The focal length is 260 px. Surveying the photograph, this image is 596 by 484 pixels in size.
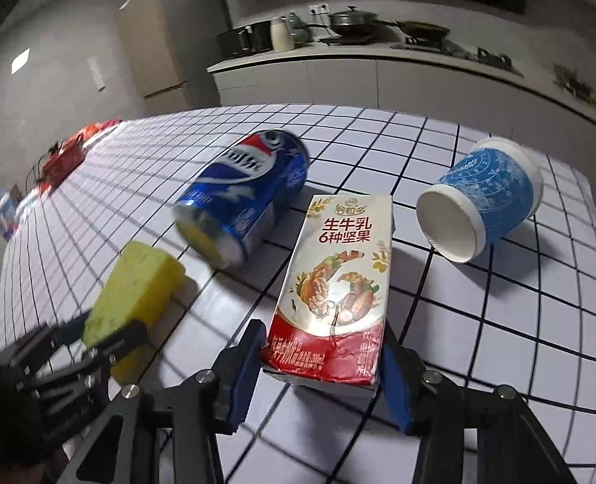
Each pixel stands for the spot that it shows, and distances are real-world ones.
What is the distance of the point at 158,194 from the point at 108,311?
0.169m

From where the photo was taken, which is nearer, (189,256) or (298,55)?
(189,256)

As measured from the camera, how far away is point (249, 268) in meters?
0.173

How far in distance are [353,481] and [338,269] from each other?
0.336 feet

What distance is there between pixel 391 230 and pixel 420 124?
0.222 meters

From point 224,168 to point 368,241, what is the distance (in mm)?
101

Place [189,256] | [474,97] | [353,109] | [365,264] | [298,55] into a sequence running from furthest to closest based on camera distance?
[298,55]
[474,97]
[353,109]
[189,256]
[365,264]

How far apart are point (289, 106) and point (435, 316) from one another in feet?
1.213

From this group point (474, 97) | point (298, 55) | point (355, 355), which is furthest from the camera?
point (298, 55)

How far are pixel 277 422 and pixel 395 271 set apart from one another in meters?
0.108

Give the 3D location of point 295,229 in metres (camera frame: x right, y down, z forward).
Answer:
(-0.002, -0.009, 0.189)

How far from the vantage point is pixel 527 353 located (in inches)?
3.68

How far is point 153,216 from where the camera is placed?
0.248 metres

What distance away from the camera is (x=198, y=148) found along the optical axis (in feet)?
1.105

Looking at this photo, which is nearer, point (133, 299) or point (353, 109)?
point (133, 299)

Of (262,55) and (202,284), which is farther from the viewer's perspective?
(262,55)

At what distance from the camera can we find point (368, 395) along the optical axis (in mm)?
97

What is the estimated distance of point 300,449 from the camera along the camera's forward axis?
0.094 meters

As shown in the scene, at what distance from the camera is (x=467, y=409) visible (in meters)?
0.055

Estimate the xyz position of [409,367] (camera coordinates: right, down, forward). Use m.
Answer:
(0.037, 0.042, 0.075)

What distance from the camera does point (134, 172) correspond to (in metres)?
0.349

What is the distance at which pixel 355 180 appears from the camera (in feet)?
0.703

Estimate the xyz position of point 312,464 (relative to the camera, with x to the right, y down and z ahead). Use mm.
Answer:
(4, 101, 88)
